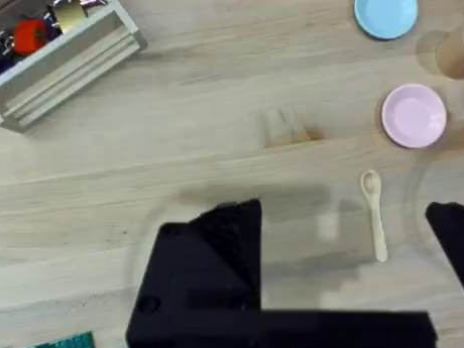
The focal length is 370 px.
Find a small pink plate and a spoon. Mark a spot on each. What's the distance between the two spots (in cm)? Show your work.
Small pink plate: at (414, 111), depth ≈ 45.2 cm
Spoon: at (371, 181), depth ≈ 44.9 cm
Gap in the image plane ≈ 10.1 cm
Depth gap = 45.2 − 44.9 = 0.3 cm
Distance = √(gap in the image plane² + depth gap²) = √(10.1² + 0.3²) = 10.1 cm
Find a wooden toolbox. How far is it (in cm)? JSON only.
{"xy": [26, 91], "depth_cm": 43.0}
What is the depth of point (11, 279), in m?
0.421
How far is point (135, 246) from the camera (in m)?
0.431
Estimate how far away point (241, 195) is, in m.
0.441
